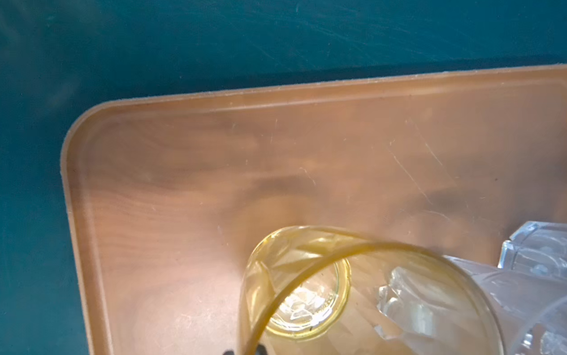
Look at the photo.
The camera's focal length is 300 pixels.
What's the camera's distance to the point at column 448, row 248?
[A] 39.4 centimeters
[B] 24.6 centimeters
[B] 24.6 centimeters

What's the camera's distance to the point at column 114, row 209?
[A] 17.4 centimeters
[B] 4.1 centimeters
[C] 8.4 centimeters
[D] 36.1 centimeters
[A] 17.4 centimeters

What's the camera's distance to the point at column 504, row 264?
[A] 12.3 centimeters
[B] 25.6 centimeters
[B] 25.6 centimeters

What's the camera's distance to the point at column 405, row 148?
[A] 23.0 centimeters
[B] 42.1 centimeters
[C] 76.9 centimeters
[A] 23.0 centimeters

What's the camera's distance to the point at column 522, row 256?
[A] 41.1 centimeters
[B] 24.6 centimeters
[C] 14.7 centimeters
[B] 24.6 centimeters

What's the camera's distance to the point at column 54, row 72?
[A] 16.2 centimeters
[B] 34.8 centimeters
[A] 16.2 centimeters

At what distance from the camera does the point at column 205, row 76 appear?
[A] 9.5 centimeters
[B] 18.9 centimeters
[B] 18.9 centimeters

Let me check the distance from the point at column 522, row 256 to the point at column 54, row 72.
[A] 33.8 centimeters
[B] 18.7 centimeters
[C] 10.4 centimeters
[A] 33.8 centimeters

